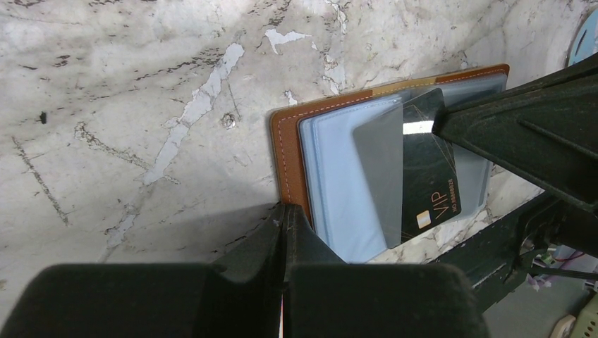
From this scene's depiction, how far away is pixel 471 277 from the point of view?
0.980ft

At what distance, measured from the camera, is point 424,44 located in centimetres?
16.7

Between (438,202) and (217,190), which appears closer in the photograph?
(217,190)

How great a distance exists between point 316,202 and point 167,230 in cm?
6.8

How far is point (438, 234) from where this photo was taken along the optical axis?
0.792 feet

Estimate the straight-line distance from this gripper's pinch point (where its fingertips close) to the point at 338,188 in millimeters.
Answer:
29

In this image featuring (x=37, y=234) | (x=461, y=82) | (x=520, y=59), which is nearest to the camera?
(x=37, y=234)

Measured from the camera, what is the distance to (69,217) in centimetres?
10.4

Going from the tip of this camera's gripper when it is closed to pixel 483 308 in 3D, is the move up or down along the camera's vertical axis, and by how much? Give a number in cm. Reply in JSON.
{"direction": "down", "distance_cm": 13.3}

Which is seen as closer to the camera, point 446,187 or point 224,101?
point 224,101

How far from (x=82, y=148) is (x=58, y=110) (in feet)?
0.044

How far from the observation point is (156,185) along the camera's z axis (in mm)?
117

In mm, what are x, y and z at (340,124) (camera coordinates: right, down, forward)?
(18, -23, 145)

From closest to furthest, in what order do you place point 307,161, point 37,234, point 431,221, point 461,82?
point 37,234 < point 307,161 < point 461,82 < point 431,221

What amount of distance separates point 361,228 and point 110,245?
0.120 m

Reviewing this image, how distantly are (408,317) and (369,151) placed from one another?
5.21 inches

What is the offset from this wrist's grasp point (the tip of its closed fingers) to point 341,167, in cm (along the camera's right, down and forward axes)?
(2.7, -2.1, 0.3)

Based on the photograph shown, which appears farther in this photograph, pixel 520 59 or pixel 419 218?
pixel 520 59

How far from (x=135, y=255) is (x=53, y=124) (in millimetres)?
56

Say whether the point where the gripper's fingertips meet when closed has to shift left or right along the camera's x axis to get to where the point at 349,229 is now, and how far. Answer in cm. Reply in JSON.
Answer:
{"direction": "right", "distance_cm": 3.3}

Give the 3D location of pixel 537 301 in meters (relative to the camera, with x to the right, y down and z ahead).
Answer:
(0.351, 0.192, 0.451)

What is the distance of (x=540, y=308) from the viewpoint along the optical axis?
0.473 meters

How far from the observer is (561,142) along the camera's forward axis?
0.145m

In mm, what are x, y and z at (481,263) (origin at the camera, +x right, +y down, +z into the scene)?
(178, 90, 302)

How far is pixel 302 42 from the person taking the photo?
13.0cm

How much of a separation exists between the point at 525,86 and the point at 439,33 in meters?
0.053

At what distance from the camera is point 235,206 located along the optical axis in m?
0.137
